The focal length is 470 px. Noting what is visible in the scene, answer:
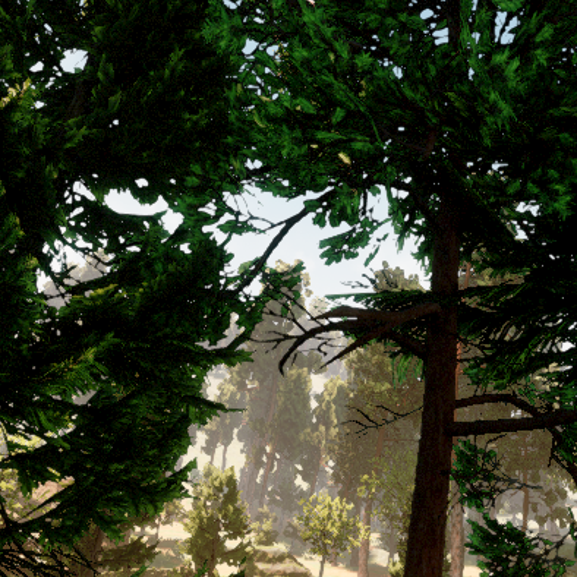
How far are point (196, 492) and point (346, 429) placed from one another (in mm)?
24424

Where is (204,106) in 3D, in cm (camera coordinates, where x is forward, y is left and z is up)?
(758, 128, 278)

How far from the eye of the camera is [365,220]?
18.8ft

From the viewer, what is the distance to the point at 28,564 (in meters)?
6.44

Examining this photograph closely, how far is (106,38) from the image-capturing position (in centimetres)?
735

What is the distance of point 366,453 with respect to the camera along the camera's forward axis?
67.4 m

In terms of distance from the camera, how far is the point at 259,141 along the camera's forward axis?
5.01 metres

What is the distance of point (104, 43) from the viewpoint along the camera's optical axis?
7.39 m

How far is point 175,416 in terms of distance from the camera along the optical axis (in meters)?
8.66

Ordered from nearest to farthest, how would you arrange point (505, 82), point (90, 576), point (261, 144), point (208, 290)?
1. point (505, 82)
2. point (261, 144)
3. point (208, 290)
4. point (90, 576)

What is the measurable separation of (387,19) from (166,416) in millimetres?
7045

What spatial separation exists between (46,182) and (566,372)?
28.6 ft

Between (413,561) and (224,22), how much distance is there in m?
7.42

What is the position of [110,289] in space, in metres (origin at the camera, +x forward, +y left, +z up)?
(5.18, 1.92, -0.03)

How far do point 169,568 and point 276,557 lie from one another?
12.5 m

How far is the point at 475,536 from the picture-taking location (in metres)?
8.61

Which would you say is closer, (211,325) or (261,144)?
(261,144)

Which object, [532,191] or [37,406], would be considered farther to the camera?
[532,191]

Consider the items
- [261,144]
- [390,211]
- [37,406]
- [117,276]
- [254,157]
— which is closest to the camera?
[37,406]

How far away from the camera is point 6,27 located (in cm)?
685

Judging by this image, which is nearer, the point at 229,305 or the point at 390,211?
the point at 229,305

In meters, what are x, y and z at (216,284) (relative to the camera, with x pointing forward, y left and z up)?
(6.25, 0.94, 0.02)

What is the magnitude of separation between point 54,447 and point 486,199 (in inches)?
348
